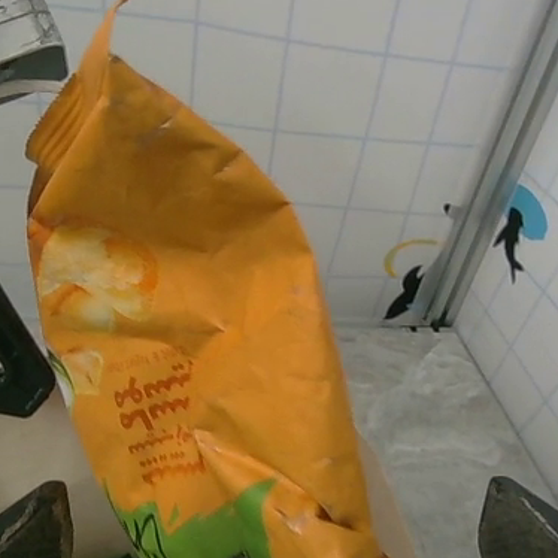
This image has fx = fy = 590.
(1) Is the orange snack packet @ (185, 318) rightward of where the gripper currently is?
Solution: no
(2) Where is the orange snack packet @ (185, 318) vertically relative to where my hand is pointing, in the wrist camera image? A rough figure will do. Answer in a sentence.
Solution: On the wrist cam picture, the orange snack packet @ (185, 318) is away from where the fingers aim, vertically, by 0.02 m up.
